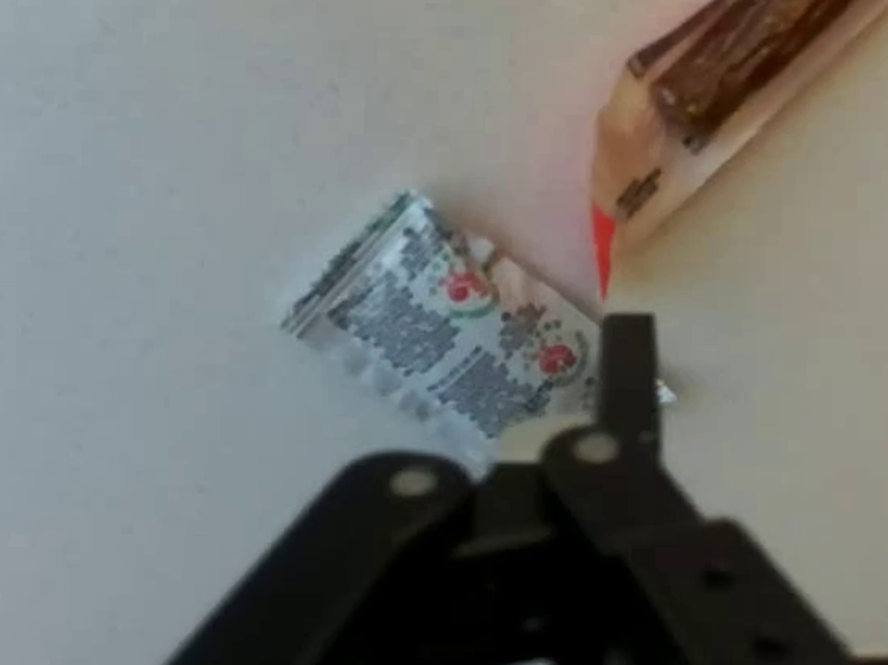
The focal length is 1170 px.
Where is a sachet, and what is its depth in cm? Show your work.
Pixel: (444, 324)
Opposite edges: (398, 409), (511, 255)
Size in the image = √((511 − 398)² + (409 − 255)²) = 191 px
Actual size ≈ 3.8 cm
Distance from the camera = focal length × actual size ÷ size in the image = 1170 × 3.8 ÷ 191 = 23.3 cm
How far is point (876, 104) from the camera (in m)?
0.246
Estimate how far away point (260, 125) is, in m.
0.204
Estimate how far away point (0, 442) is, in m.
0.207
